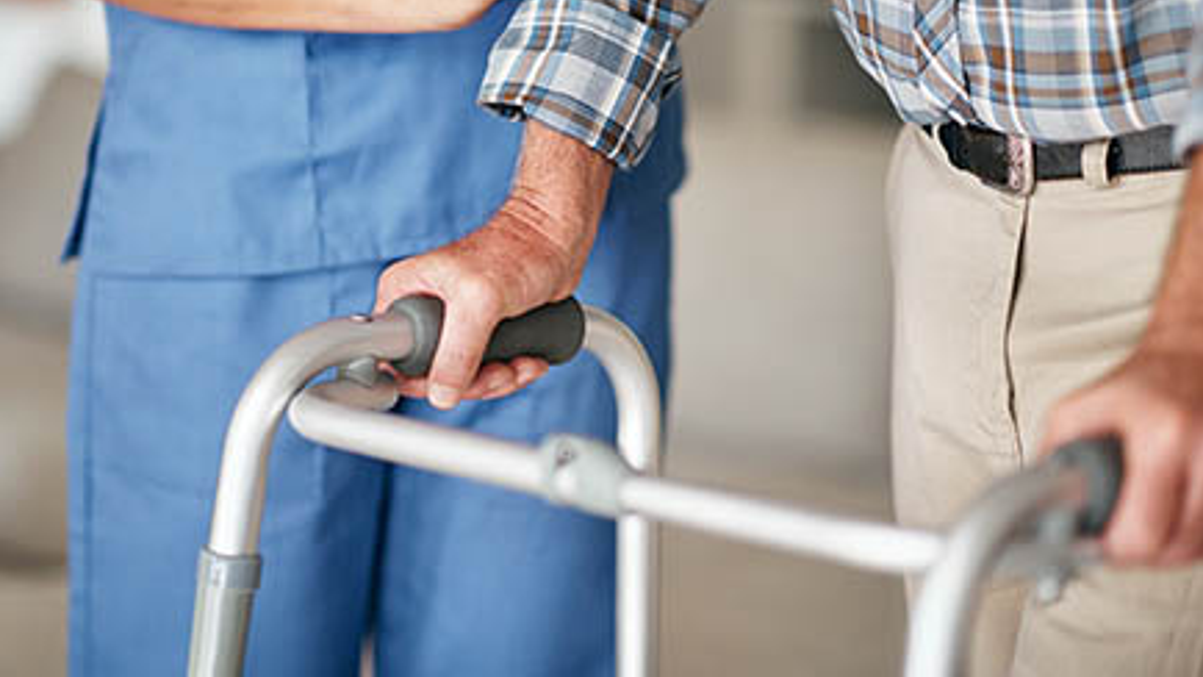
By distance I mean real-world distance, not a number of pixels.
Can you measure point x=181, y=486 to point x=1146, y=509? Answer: Roughly 79.8 centimeters
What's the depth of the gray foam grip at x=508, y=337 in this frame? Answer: Roughly 154.4 centimeters
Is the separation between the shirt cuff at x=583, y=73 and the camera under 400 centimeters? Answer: Yes
